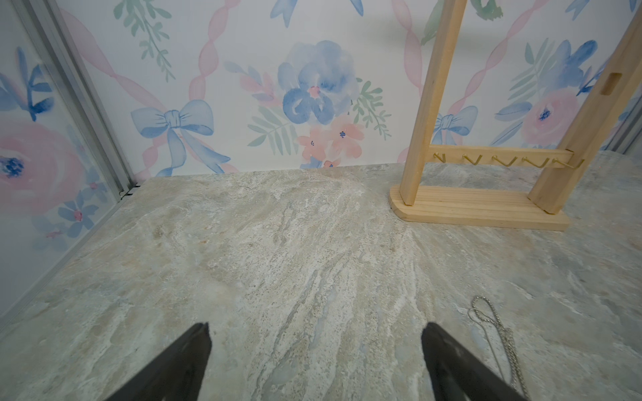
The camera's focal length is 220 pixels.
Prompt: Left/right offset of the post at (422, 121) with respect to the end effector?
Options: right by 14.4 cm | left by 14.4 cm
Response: right by 14.4 cm

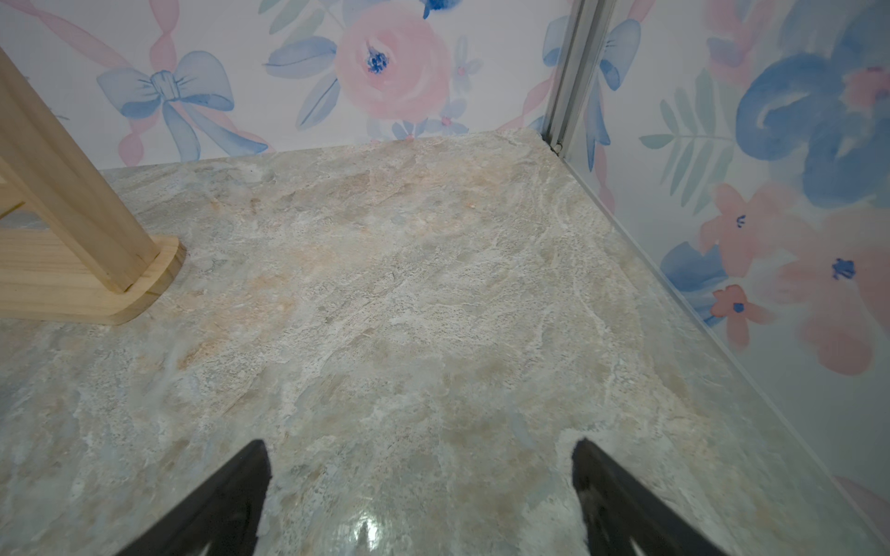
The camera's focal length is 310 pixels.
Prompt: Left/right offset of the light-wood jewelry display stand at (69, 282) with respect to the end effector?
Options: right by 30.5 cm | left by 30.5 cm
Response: left by 30.5 cm

